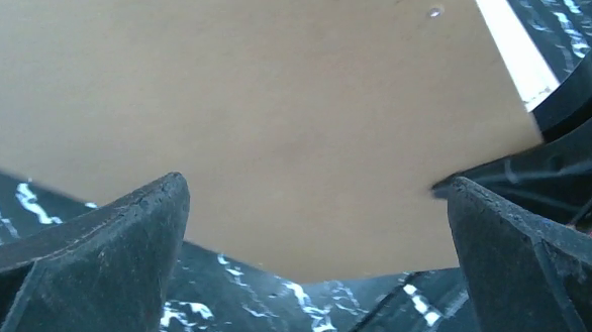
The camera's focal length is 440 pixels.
Input: Robot, is the plain brown backing board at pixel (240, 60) under 4 inches from your finger tips? Write 1 for yes and 0 for no.
Output: 1
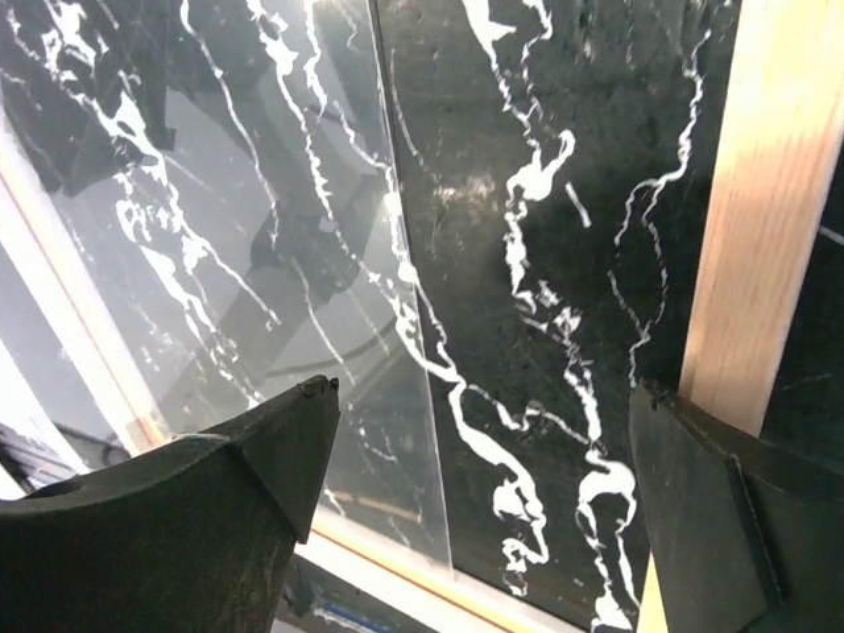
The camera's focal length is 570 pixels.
Input: Robot, is the pane at pixel (191, 144) under 7 inches from your finger tips? Write 1 for yes and 0 for no.
Output: 1
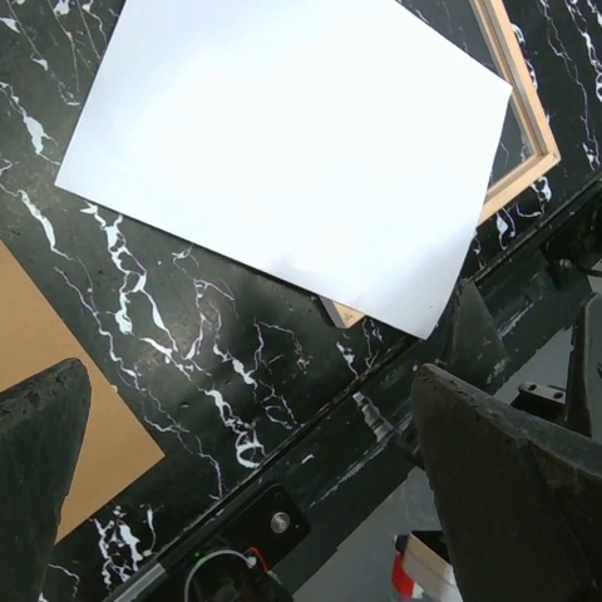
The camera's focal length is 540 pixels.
Input: Robot, is the white sheet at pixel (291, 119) under 26 inches from your finger tips? Write 1 for yes and 0 for no.
Output: 1
